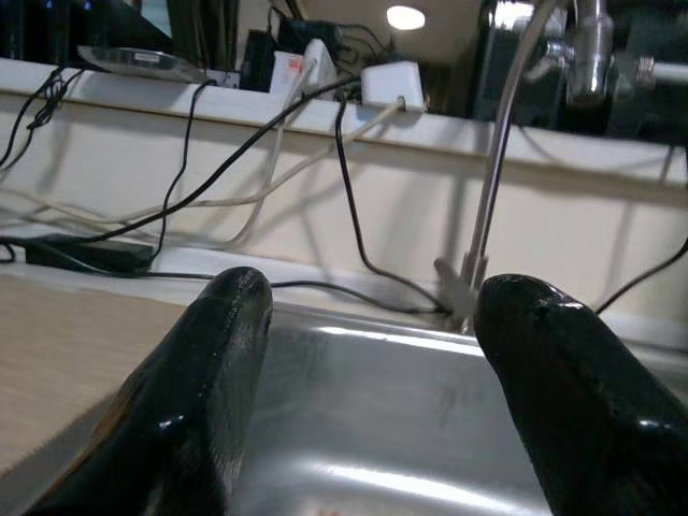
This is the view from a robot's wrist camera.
Operator: Can you see whether the spot at (140, 19) or the spot at (88, 453) is farther from the camera? Answer in a sentence.
Robot: The spot at (140, 19) is farther.
Operator: The spot at (577, 399) is it farther from camera than the spot at (598, 270)?
Robot: no
Operator: Seen from the camera, which is farther off, the spot at (407, 91) or the spot at (591, 342)? Answer in a sentence.
Robot: My answer is the spot at (407, 91).
